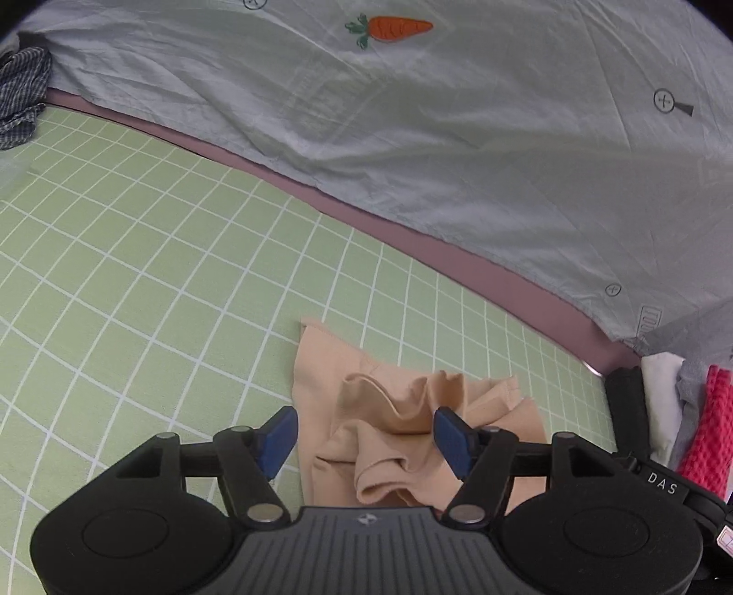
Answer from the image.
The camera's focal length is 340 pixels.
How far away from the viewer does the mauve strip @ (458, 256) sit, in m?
That's 0.393 metres.
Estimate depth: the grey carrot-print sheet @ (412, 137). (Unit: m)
0.298 metres, roughly.
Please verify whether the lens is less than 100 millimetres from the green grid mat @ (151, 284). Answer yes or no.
No
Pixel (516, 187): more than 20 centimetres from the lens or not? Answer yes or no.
Yes
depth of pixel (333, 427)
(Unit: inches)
Around 9.3 inches.
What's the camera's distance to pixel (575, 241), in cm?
The depth is 36.5 centimetres.
